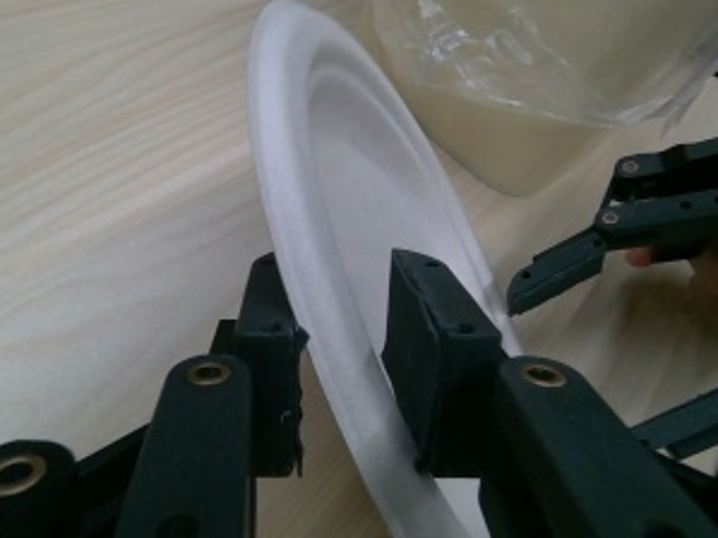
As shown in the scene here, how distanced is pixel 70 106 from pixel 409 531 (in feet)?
0.737

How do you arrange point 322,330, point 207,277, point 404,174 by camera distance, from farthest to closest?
point 404,174 → point 207,277 → point 322,330

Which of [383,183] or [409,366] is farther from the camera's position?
[383,183]

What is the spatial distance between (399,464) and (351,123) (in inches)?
5.38

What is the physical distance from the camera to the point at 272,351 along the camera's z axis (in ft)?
0.257

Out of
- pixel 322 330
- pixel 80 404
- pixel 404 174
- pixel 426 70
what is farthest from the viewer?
pixel 426 70

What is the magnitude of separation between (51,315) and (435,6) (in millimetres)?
207

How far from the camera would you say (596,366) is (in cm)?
24.0

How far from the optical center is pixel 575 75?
8.80 inches

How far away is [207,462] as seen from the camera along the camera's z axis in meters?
0.054

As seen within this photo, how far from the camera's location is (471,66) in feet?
0.772

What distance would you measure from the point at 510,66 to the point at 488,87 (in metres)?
0.012

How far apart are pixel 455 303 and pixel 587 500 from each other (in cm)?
4.0

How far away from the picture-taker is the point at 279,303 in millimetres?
88

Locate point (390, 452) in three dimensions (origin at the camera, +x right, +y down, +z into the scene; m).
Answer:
(0.005, 0.030, 0.085)

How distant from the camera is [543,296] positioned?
0.209m

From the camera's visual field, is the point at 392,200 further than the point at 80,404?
Yes

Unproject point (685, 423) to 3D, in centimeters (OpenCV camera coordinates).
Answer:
(9.9, 4.8, 17.0)

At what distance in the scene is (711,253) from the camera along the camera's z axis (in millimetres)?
231

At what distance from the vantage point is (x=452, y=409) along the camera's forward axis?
0.268ft

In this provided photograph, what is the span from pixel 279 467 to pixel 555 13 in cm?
20.6

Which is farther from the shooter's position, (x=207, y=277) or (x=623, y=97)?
(x=623, y=97)

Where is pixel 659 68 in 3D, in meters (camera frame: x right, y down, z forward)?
(0.117, -0.079, 0.218)
